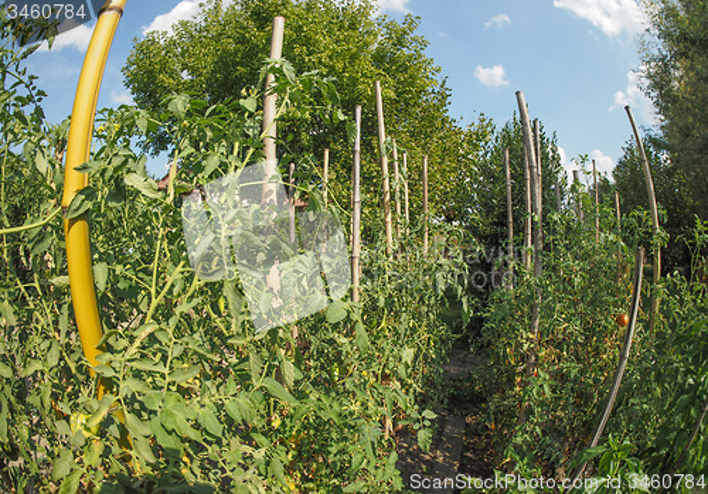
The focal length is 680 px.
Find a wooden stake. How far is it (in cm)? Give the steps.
Position in the image: (534, 232)
Endpoints: (520, 91), (523, 419)
Size in pixels = sqrt((523 - 520)^2 + (419 - 91)^2) = 328 px
Real size: about 175.0 cm
Depth = focal length * real size / size in pixels = 680 * 175.0 / 328 = 362.8 cm
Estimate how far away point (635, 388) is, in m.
3.229
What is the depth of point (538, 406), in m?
3.508
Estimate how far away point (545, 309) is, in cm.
355.0
